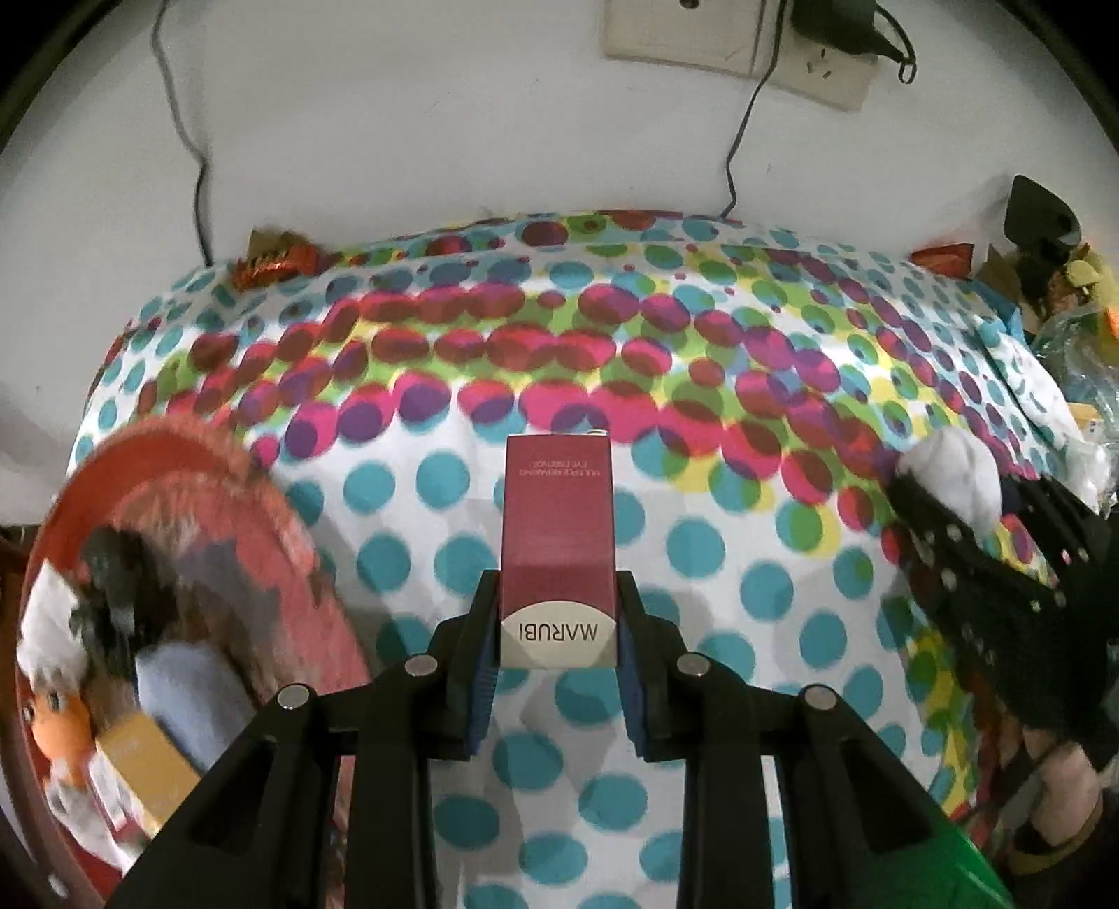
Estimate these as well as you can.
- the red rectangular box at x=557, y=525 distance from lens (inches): 4.2
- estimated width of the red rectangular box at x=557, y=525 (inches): 1.1
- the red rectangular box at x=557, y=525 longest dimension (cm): 5.9
